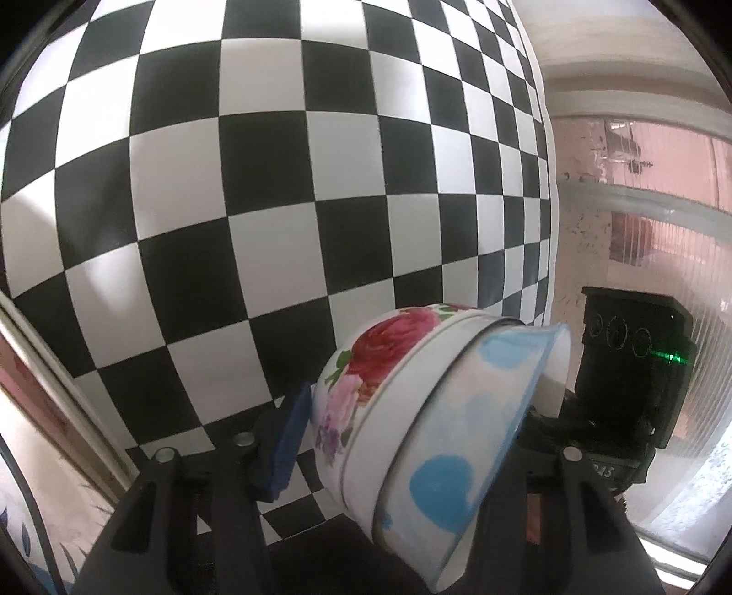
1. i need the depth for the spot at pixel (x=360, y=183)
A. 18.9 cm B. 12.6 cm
B
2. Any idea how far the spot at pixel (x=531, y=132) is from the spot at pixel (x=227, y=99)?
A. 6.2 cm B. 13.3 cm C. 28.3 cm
C
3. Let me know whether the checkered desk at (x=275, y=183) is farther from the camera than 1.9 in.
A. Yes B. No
A
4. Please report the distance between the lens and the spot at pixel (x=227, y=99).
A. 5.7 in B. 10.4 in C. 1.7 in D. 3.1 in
D
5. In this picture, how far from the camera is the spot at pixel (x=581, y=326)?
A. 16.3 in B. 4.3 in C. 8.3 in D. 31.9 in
A
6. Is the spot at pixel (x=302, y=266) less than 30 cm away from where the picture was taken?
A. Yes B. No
A
